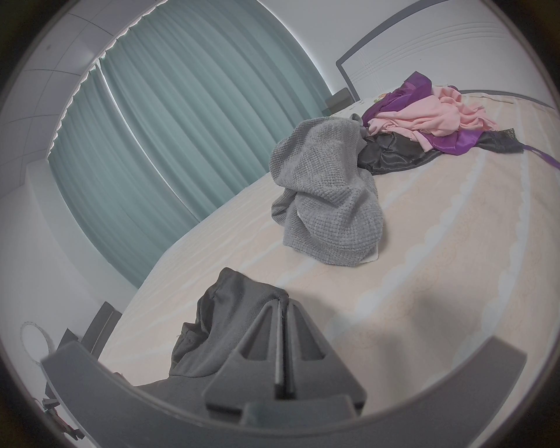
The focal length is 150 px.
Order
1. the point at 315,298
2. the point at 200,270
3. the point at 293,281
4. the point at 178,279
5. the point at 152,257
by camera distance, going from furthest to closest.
the point at 152,257
the point at 178,279
the point at 200,270
the point at 293,281
the point at 315,298

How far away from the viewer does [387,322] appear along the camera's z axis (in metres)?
0.077

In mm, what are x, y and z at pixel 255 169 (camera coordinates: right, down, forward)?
(-214, -489, 1280)

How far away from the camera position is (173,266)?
1.708 ft

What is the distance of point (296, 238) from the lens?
16.7cm

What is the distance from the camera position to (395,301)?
0.275 ft

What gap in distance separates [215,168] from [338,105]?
1.190 meters

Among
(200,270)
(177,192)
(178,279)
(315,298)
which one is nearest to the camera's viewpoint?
(315,298)

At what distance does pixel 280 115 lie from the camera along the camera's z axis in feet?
3.684

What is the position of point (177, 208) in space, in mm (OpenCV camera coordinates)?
(-991, -159, 1292)

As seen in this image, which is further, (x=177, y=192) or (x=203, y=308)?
(x=177, y=192)

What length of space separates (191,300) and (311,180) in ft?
0.927

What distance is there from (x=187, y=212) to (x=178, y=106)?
38.17 inches

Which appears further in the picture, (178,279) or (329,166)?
(178,279)

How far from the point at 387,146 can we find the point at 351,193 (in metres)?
0.192

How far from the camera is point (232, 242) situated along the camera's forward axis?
1.119 ft

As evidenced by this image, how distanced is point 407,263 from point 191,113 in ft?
5.107

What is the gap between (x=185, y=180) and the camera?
120.5 centimetres

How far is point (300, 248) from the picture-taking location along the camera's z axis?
16.1cm

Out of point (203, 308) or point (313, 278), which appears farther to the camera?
point (203, 308)

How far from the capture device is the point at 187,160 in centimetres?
114.1

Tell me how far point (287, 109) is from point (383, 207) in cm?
137.0

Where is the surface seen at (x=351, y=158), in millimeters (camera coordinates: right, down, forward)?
(98, -89, 184)
